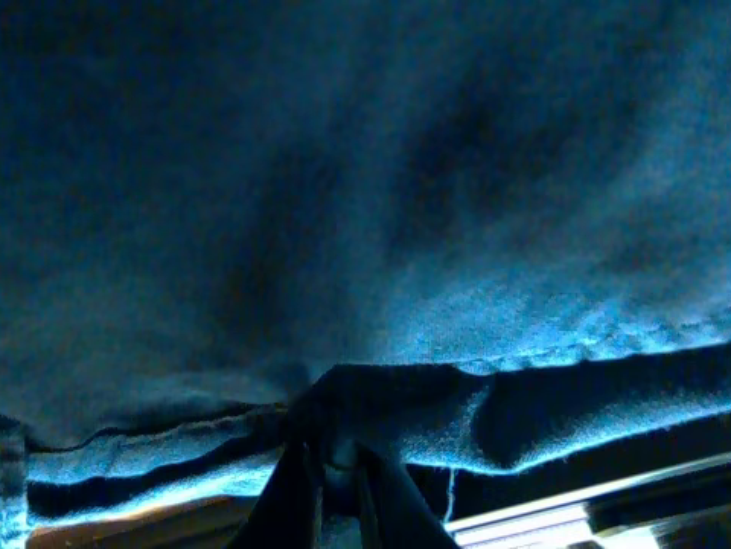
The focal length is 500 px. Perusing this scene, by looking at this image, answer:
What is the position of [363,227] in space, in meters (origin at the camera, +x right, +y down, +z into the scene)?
(0.000, -0.006, 0.060)

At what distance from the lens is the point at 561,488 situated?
9.7 cm

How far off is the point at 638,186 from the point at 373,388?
0.164 feet

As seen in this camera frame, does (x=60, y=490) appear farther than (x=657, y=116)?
Yes

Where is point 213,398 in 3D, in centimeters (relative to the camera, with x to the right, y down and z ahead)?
(-2.6, 2.1, 8.3)

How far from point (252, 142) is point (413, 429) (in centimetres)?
5.6

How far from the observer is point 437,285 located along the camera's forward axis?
0.222 ft

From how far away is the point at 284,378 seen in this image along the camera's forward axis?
80 millimetres

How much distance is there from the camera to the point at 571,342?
0.258 feet

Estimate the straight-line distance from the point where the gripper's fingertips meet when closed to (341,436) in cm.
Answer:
1.4

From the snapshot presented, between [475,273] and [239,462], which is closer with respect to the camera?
[475,273]

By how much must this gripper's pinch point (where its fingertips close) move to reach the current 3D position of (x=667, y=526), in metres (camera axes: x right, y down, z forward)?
(0.067, 0.017, 0.008)

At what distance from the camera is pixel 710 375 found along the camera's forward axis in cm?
8.1

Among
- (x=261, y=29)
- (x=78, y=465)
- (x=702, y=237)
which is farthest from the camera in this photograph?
(x=78, y=465)

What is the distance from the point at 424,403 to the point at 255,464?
0.034 meters

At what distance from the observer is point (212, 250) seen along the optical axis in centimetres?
6.1

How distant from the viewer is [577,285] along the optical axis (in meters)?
0.069

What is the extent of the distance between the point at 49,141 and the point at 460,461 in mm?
76

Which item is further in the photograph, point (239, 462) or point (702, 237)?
point (239, 462)

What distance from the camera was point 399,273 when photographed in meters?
0.066

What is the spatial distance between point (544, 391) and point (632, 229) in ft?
0.116

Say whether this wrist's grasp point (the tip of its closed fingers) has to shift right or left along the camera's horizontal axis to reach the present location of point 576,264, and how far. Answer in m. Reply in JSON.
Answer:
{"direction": "right", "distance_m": 0.033}

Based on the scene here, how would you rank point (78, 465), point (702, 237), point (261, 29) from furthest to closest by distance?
point (78, 465), point (702, 237), point (261, 29)

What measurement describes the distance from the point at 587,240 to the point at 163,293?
2.18 inches

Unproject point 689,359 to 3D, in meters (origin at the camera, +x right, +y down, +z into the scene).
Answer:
(0.052, 0.014, 0.081)

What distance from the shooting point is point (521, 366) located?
0.085 m
